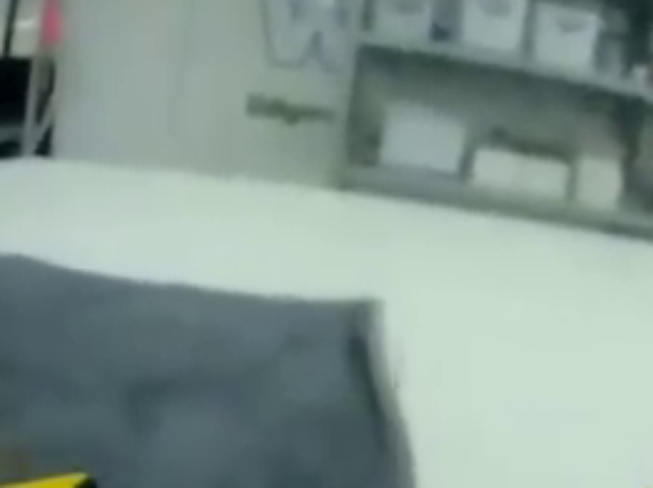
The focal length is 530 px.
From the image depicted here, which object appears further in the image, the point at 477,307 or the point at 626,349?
the point at 477,307

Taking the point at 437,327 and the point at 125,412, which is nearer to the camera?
the point at 125,412

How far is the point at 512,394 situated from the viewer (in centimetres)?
30.6

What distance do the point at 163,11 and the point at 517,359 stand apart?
286.2 cm

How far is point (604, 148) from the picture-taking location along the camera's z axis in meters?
2.373

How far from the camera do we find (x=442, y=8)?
2.150m

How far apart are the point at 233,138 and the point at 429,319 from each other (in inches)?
98.92

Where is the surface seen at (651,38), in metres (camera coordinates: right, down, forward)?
(1.771, -1.144, 2.359)

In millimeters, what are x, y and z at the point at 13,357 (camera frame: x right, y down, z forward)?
(-181, 64, 264)

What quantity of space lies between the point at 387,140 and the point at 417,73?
528mm

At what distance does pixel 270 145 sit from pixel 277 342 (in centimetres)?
252.0

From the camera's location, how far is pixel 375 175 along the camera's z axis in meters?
2.216

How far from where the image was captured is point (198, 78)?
273.0cm

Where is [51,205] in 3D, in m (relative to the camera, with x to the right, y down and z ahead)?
(-0.385, -0.055, 0.669)

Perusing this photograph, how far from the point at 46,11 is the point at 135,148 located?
0.961 metres

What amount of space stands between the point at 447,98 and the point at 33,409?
8.676ft

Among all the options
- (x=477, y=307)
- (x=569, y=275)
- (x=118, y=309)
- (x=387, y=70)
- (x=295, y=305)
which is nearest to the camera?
(x=118, y=309)

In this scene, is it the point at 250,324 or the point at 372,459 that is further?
the point at 250,324

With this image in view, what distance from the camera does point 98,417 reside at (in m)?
0.229

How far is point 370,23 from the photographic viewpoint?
2147 mm

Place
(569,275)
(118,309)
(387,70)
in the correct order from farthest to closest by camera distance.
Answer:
(387,70) > (569,275) > (118,309)

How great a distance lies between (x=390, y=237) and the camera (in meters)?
0.720

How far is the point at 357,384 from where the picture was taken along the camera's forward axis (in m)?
0.296
